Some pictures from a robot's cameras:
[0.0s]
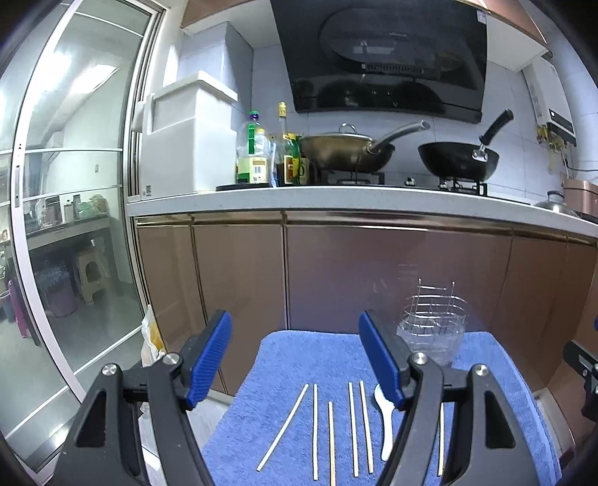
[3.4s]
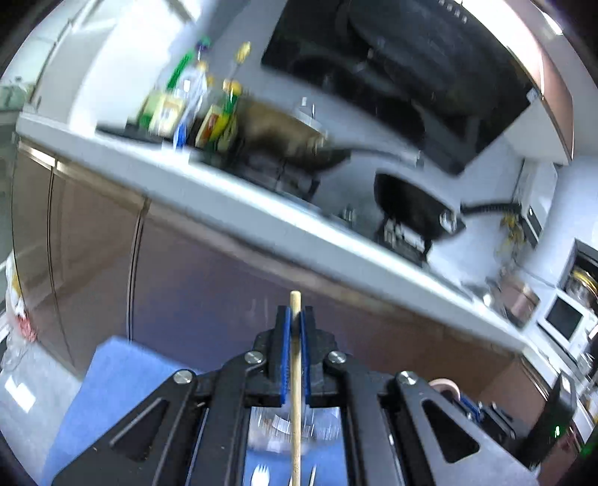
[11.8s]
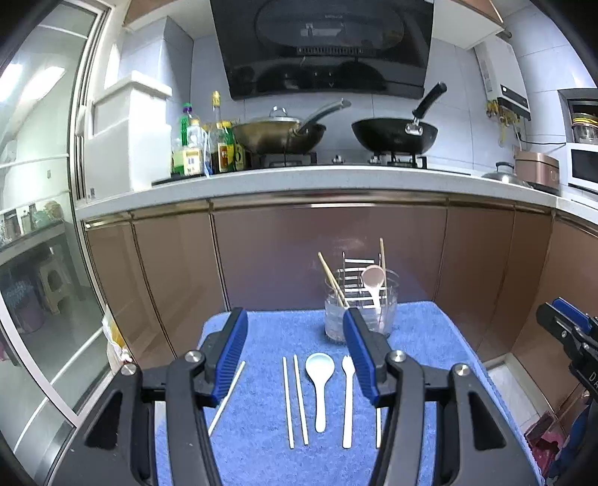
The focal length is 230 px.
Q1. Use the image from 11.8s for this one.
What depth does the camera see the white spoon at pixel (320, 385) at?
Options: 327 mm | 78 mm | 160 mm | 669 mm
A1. 327 mm

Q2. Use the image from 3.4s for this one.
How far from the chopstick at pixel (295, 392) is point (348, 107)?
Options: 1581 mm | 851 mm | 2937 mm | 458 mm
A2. 851 mm

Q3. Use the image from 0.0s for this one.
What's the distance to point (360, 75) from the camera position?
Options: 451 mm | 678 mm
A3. 678 mm

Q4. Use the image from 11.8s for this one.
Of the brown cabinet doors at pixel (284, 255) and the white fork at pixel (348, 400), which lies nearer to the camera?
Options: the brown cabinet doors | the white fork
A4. the white fork

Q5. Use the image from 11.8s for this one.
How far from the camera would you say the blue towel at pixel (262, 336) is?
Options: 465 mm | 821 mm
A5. 465 mm

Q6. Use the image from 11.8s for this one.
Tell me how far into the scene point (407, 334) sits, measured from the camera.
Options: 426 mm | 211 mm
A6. 426 mm

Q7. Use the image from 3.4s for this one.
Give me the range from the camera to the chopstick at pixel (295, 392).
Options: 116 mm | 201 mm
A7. 116 mm

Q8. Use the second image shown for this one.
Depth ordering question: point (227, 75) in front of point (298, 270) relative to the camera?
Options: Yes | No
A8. No

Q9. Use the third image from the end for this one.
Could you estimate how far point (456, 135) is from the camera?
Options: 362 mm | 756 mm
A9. 756 mm

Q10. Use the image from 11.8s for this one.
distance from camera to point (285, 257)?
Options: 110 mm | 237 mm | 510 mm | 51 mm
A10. 510 mm

